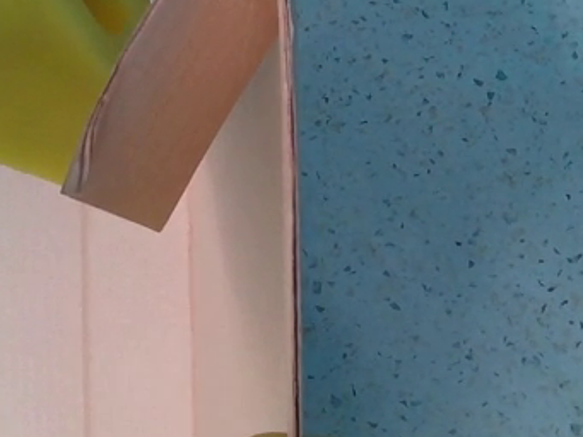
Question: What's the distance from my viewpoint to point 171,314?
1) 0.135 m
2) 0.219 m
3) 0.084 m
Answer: 2

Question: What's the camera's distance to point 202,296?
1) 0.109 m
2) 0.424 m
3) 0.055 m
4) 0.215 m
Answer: 4

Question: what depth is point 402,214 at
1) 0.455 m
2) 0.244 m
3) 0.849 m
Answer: 2

